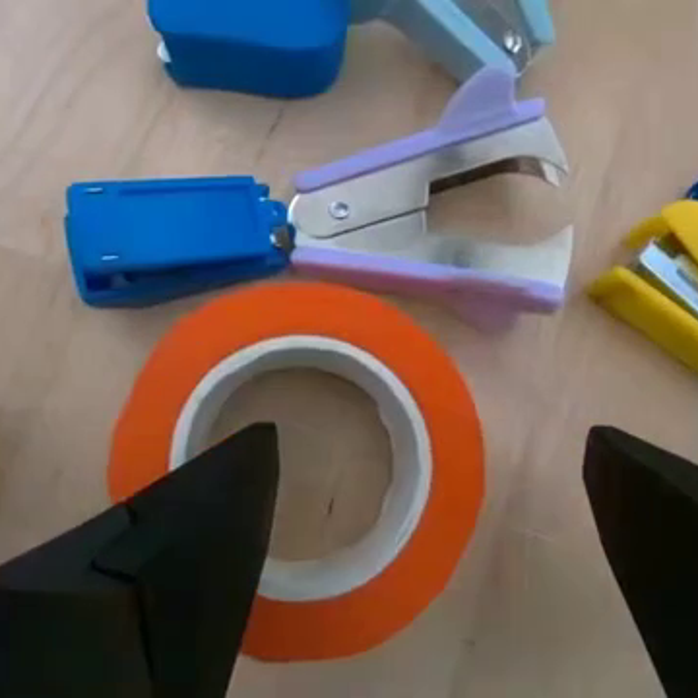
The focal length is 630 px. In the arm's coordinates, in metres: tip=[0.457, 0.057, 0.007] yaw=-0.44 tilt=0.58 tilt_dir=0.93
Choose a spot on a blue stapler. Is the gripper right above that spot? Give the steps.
Blue stapler: pixel (167, 237)
Going straight down, the gripper lands at: (440, 455)
Error right in the image ≈ -0.047 m
Error up in the image ≈ 0.037 m
Image right, in the arm's axes = (cos(yaw), sin(yaw)) = (cos(-0.44), sin(-0.44)) = (0.905, -0.426)
Image up, in the arm's axes = (-sin(yaw), cos(yaw)) = (0.426, 0.905)
Move = error right × image right + error up × image up = -0.047 × (0.905, -0.426) + 0.037 × (0.426, 0.905) = (-0.027, 0.054) m
Target = tip + move = (0.457, 0.057) + (-0.027, 0.054) = (0.430, 0.111) m
Length of the move = √((-0.027)² + 0.054²) = 0.060 m
Lined up (within 0.02 m)? 0.060 ≥ 0.02, so no
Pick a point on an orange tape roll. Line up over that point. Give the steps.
Orange tape roll: pixel (299, 460)
Going straight down, the gripper lands at: (440, 455)
Error right in the image ≈ -0.025 m
Error up in the image ≈ 0.001 m
Image right, in the arm's axes = (cos(yaw), sin(yaw)) = (cos(-0.44), sin(-0.44)) = (0.905, -0.426)
Image up, in the arm's axes = (-sin(yaw), cos(yaw)) = (0.426, 0.905)
Move = error right × image right + error up × image up = -0.025 × (0.905, -0.426) + 0.001 × (0.426, 0.905) = (-0.022, 0.012) m
Target = tip + move = (0.457, 0.057) + (-0.022, 0.012) = (0.435, 0.069) m
Length of the move = √((-0.022)² + 0.012²) = 0.025 m
Lined up to begin with (within 0.02 m)? 0.025 ≥ 0.02, so no
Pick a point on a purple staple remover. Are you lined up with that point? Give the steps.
Purple staple remover: pixel (375, 196)
Going straight down, the gripper lands at: (440, 455)
Error right in the image ≈ -0.011 m
Error up in the image ≈ 0.051 m
Image right, in the arm's axes = (cos(yaw), sin(yaw)) = (cos(-0.44), sin(-0.44)) = (0.905, -0.426)
Image up, in the arm's axes = (-sin(yaw), cos(yaw)) = (0.426, 0.905)
Move = error right × image right + error up × image up = -0.011 × (0.905, -0.426) + 0.051 × (0.426, 0.905) = (0.012, 0.051) m
Target = tip + move = (0.457, 0.057) + (0.012, 0.051) = (0.469, 0.108) m
Length of the move = √(0.012² + 0.051²) = 0.052 m
Lined up (within 0.02 m)? 0.052 ≥ 0.02, so no
